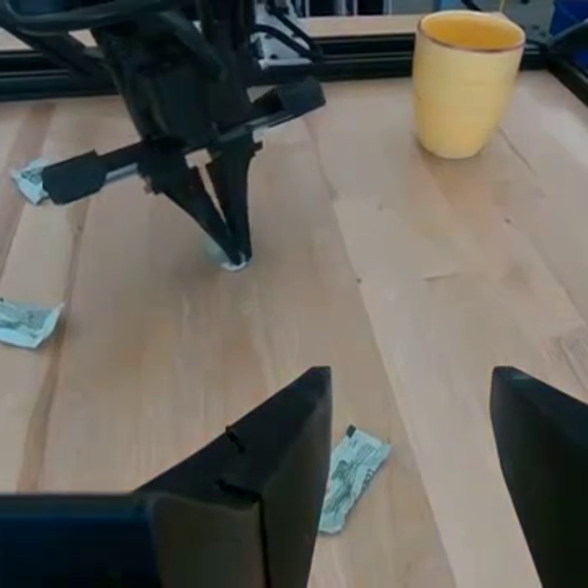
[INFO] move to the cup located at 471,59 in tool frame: right 73 mm, up 85 mm, forward 343 mm
